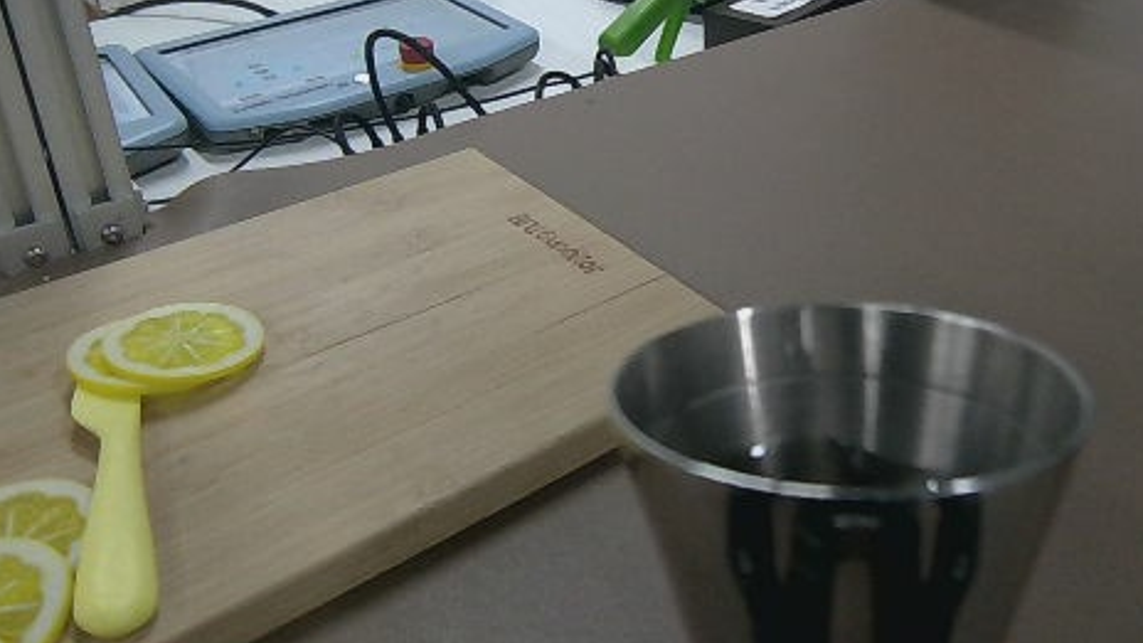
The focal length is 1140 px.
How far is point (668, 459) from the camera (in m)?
0.108
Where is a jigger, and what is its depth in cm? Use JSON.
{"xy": [848, 466], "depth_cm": 13.3}
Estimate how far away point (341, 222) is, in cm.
55.1
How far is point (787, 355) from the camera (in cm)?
13.5
